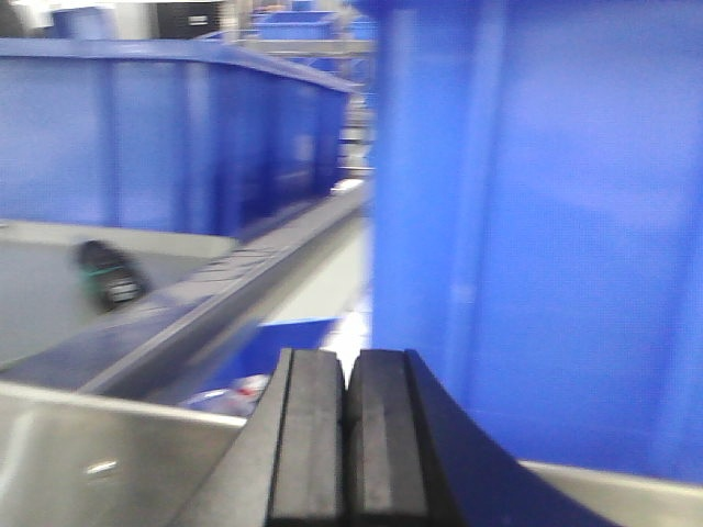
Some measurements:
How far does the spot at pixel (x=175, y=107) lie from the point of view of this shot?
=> 42.0 cm
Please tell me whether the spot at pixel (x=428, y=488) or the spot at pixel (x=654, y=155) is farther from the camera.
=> The spot at pixel (x=654, y=155)
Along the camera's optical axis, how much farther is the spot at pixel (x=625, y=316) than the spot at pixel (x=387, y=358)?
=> 7.3 cm
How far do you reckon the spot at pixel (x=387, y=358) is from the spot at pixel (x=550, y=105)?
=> 10.3 cm
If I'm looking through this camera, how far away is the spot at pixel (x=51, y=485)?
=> 19.8 cm
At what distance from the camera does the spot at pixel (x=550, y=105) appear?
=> 16.4 cm
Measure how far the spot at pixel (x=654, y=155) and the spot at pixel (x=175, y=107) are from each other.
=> 35.2 cm
